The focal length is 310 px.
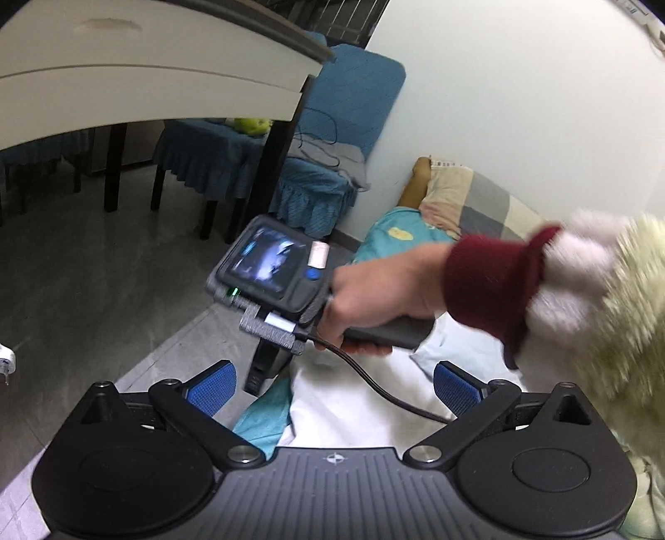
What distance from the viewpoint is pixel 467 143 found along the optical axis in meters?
1.143

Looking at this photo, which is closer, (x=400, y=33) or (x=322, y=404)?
(x=322, y=404)

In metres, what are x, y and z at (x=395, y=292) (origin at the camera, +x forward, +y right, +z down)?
(0.229, 0.044, 0.002)

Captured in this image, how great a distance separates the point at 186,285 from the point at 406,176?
1004 millimetres

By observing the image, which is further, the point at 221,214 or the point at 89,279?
the point at 221,214

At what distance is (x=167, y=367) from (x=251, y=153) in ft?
2.416

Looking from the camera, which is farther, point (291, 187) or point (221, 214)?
point (221, 214)

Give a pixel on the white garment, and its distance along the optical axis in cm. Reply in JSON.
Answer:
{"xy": [353, 398], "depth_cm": 31.8}

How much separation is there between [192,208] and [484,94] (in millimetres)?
1392

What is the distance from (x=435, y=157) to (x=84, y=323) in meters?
1.372

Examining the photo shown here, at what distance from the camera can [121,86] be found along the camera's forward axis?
23.2cm

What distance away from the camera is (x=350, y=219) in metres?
1.488

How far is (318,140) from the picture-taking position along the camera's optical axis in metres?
1.201

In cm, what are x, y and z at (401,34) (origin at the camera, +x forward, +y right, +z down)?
(99.9, 29.0, -112.7)

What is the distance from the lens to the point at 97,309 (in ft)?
2.300

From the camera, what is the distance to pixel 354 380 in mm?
339

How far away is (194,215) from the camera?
48.88 inches

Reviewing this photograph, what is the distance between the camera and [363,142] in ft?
4.039
